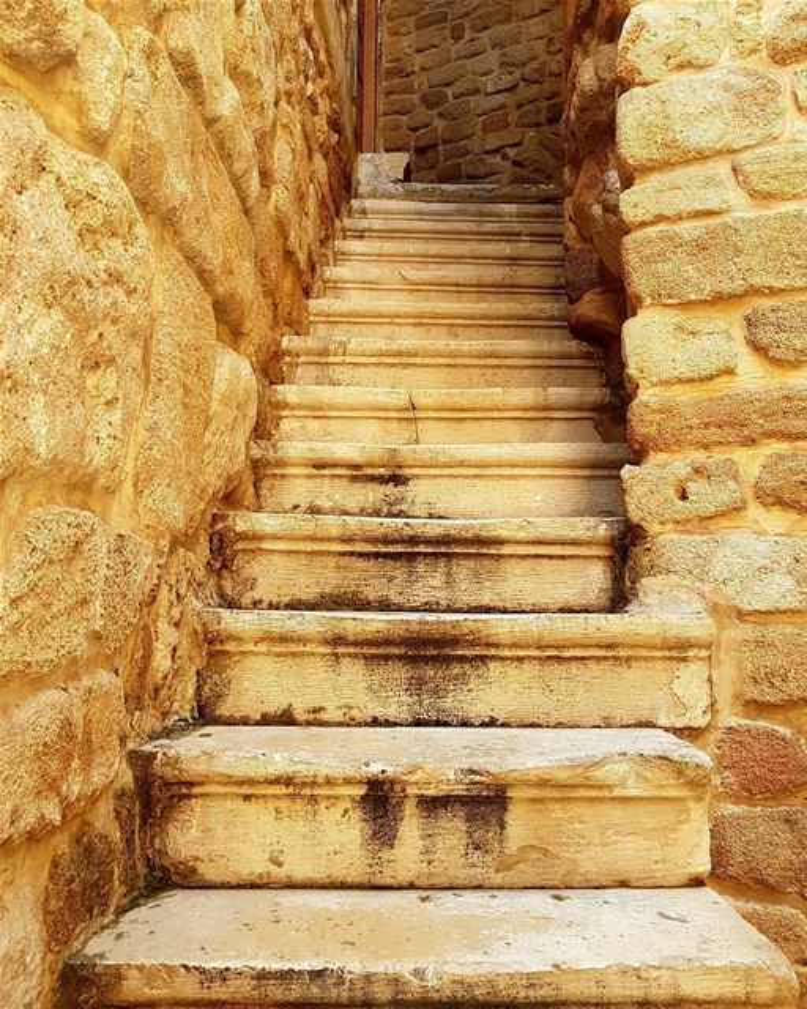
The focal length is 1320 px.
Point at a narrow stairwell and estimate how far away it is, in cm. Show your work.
Location: (432, 680)
Endpoints: (426, 1001), (451, 207)
Apparent size = sqrt((451 - 426)**2 + (1001 - 207)**2) = 794 px
Physical size ~ 230.0 cm
Depth = focal length * physical size / apparent size = 1320 * 230.0 / 794 = 382.4 cm
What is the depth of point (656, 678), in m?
3.835
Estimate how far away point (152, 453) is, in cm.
337.0
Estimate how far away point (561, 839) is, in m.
3.353
